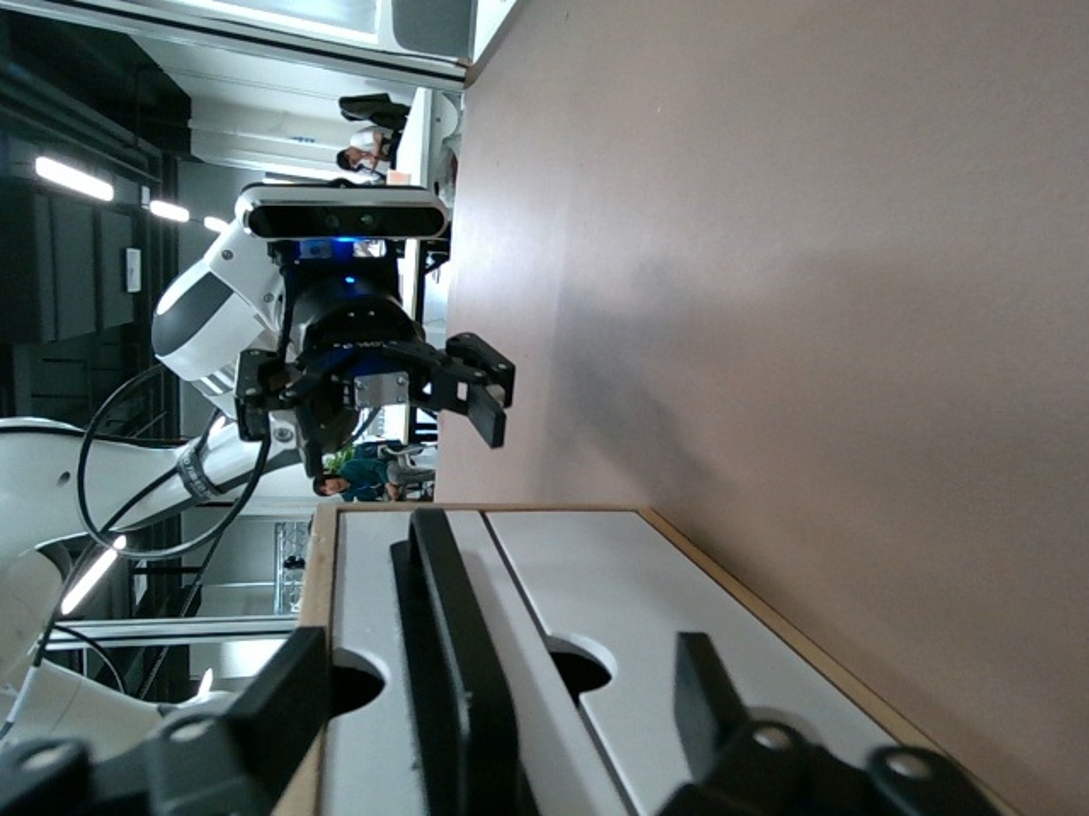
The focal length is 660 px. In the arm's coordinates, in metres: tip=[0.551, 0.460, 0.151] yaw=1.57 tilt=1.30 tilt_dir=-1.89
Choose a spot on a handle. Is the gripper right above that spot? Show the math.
Handle: at (456, 680)
Where the gripper would land: (976, 618)
Gap right in the image ~ -0.006 m
Gap up in the image ~ -0.008 m
Image right, in the arm's axes = (cos(yaw), sin(yaw)) = (cos(1.57), sin(1.57)) = (0.001, 1.000)
Image up, in the arm's axes = (-sin(yaw), cos(yaw)) = (-1.000, 0.001)
Move = gap right * image right + gap up * image up = -0.006 * (0.001, 1.000) + (-0.008) * (-1.000, 0.001) = (0.008, -0.006) m
New position = tip + move = (0.551, 0.460) + (0.008, -0.006) = (0.559, 0.454) m
Length of the move = sqrt(0.008**2 + (-0.006)**2) = 0.010 m
Lined up (within 0.02 m)? 0.010 < 0.02, so yes
